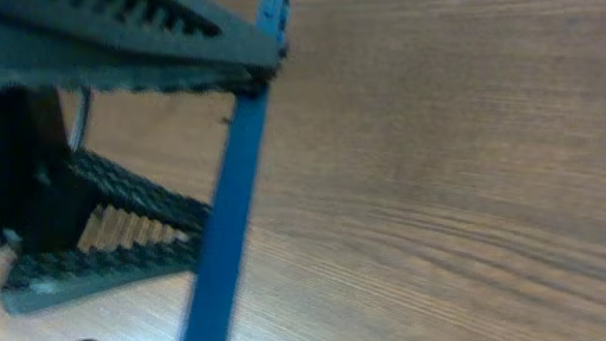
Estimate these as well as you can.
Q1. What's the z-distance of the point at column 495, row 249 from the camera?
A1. 25.1 cm

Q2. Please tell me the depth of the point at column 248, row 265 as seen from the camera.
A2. 34.2 cm

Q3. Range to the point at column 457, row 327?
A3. 24.9 cm

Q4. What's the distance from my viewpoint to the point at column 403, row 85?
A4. 31.4 cm

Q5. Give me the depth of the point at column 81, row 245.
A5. 16.1 cm

